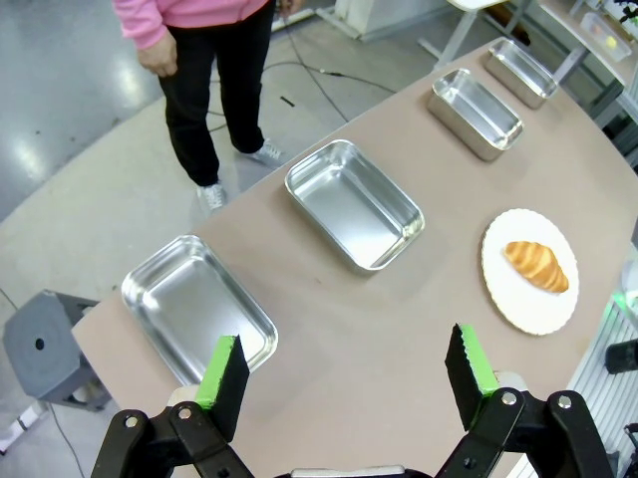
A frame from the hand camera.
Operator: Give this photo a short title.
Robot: Robot workspace with metal trays
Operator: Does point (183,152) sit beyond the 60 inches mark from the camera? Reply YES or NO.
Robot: NO
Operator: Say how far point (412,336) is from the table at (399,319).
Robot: about 1.2 inches
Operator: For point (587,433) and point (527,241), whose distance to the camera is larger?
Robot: point (527,241)
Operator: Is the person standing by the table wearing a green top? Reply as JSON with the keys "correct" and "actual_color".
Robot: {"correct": false, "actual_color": "pink"}
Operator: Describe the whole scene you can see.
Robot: You are looking down at a tan table holding four empty metal containers and a white plate with a croissant on it. Your two black grippers with green pads reach in from the bottom edge, and a person in a pink top and black trousers stands on the far side. A grey stool sits on the floor to the left.
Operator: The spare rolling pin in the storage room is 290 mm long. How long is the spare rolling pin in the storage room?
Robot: 290 mm
